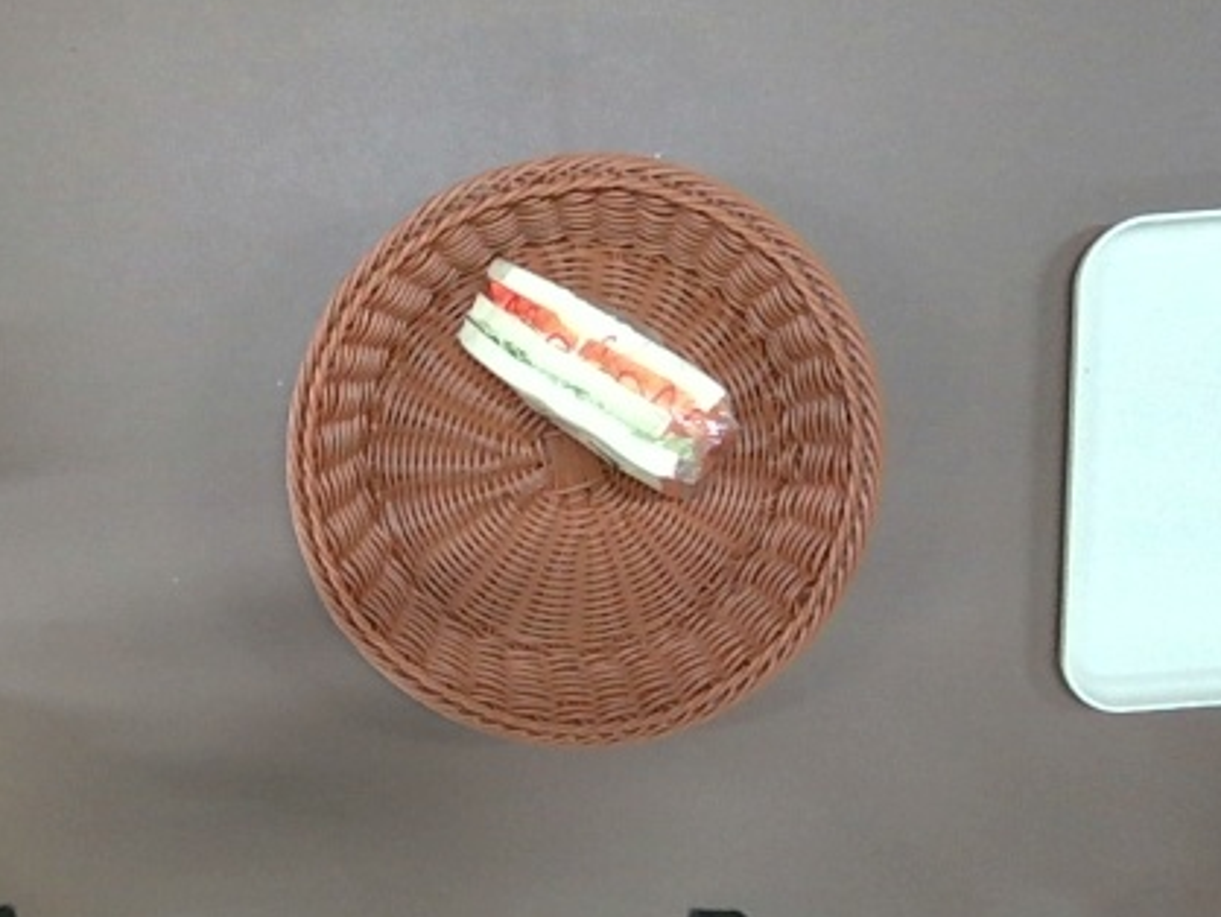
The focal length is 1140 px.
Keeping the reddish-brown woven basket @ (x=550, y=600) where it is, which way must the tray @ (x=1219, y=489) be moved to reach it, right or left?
Left

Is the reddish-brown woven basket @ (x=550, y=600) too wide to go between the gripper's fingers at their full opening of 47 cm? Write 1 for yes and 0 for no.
0

